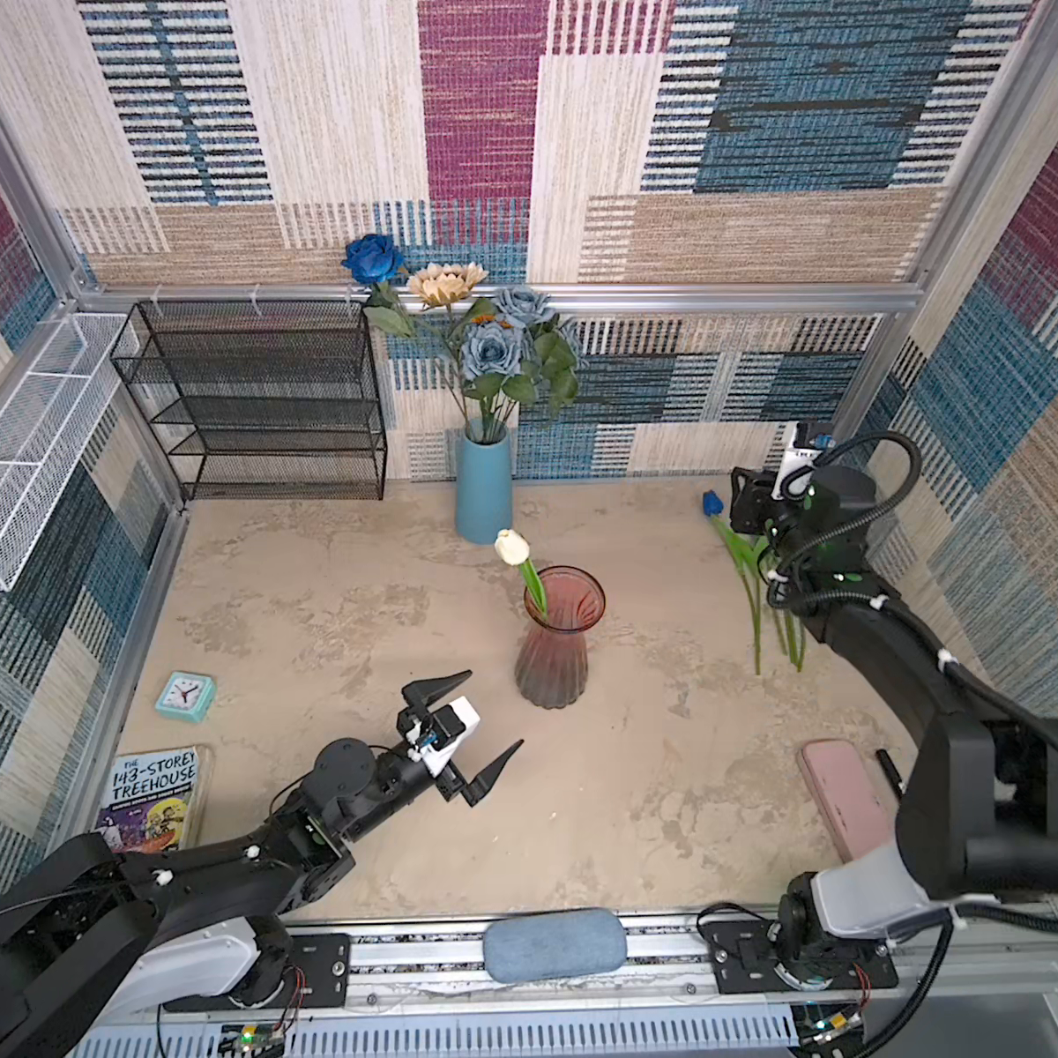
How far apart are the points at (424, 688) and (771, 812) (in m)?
0.495
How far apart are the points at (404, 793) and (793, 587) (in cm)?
45.1
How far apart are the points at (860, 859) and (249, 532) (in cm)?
98.4
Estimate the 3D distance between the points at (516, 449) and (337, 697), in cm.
55.7
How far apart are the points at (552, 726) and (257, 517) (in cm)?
63.9
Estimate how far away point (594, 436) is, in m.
1.222
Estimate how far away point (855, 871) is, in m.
0.608
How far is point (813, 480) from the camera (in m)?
0.687
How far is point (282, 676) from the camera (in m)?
0.992
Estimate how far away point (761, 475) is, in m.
0.805
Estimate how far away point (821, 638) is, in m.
0.654
